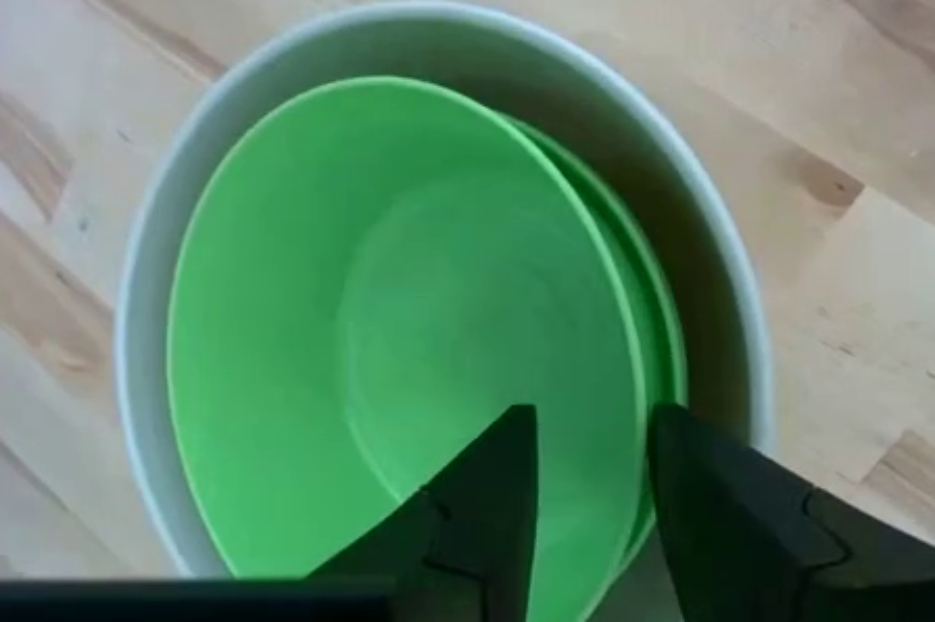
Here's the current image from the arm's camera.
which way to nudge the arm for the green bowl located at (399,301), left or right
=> left
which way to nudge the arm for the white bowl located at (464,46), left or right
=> left
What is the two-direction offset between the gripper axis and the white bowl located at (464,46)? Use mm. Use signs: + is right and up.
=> -26, 60
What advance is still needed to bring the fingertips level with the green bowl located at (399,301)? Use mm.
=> 66
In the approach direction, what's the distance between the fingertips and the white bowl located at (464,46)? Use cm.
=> 4.8
